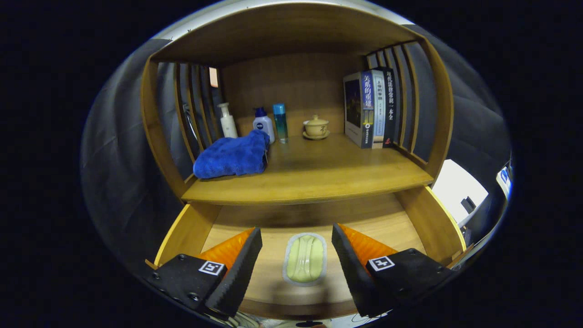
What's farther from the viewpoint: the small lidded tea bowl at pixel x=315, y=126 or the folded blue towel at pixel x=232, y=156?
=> the small lidded tea bowl
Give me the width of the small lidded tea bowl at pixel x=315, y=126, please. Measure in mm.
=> 76 mm
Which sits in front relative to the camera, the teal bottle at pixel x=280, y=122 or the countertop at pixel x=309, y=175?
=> the countertop
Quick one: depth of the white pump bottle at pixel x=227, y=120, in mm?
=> 413 mm
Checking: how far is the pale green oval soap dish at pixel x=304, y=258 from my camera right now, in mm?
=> 226 mm
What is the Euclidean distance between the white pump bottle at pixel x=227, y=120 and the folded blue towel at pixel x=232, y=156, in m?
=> 0.217 m
